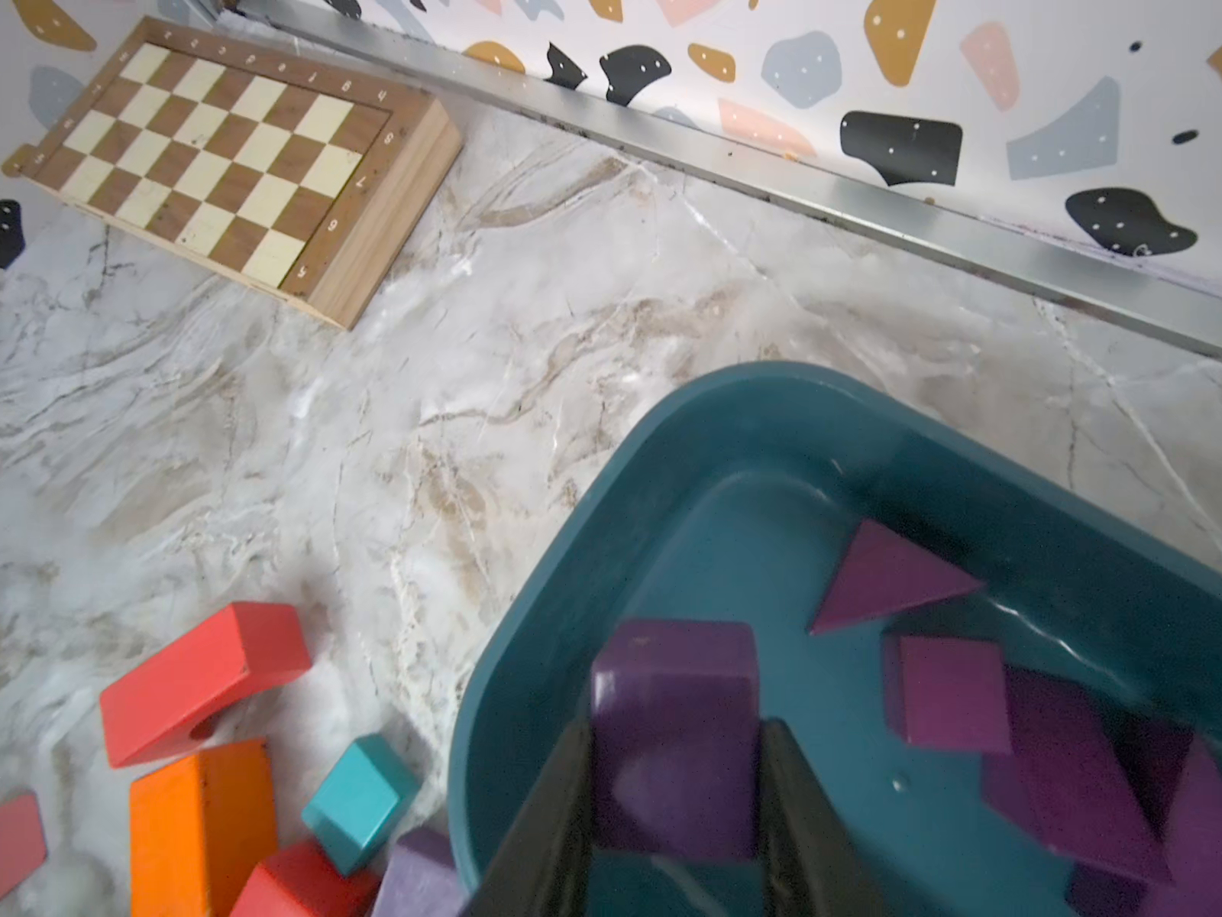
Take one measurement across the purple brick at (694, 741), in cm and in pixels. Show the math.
Actual size ≈ 2.9 cm
Opposite edges: (590, 739), (758, 743)
Apparent size = √((758 − 590)² + (743 − 739)²) = 168 px
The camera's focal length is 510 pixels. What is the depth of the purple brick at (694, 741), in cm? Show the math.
Distance from the camera = focal length × actual size ÷ apparent size = 510 × 2.9 ÷ 168 = 8.8 cm
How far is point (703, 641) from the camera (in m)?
0.10
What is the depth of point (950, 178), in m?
0.24
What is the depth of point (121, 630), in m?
0.24
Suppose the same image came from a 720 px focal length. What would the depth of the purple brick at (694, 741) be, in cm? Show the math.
Distance from the camera = focal length × actual size ÷ apparent size = 720 × 2.9 ÷ 168 = 12.4 cm
